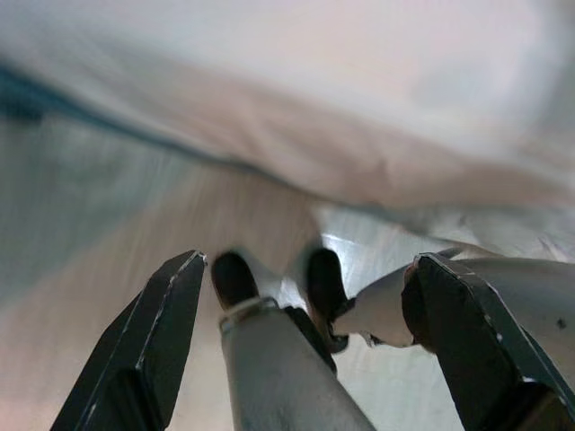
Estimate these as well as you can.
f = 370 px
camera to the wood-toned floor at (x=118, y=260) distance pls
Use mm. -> 653 millimeters
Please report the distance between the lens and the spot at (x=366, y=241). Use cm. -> 72.3 centimeters
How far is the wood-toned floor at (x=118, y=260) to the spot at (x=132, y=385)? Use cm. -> 65.0 centimeters
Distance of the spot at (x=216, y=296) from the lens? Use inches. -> 26.9 inches
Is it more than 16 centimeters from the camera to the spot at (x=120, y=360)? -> no
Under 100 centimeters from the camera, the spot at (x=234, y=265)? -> yes
